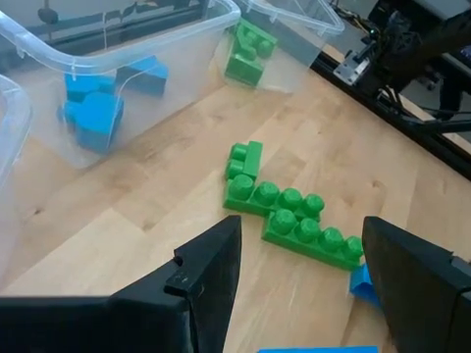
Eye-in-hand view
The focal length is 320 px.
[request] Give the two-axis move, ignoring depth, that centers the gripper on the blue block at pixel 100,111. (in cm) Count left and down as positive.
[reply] (17.5, -1.3)
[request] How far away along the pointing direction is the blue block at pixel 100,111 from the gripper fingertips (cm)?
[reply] 21.6
